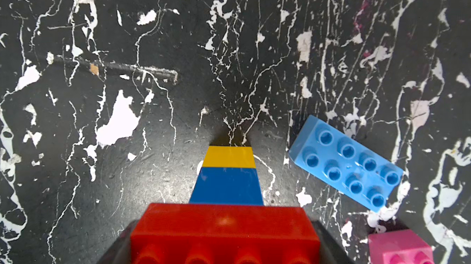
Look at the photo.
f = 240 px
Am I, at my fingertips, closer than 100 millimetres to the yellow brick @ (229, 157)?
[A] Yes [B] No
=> A
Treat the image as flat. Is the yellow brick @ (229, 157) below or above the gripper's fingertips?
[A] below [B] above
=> B
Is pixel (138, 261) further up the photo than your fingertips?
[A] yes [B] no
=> B
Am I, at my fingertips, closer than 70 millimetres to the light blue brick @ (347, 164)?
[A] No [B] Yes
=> A
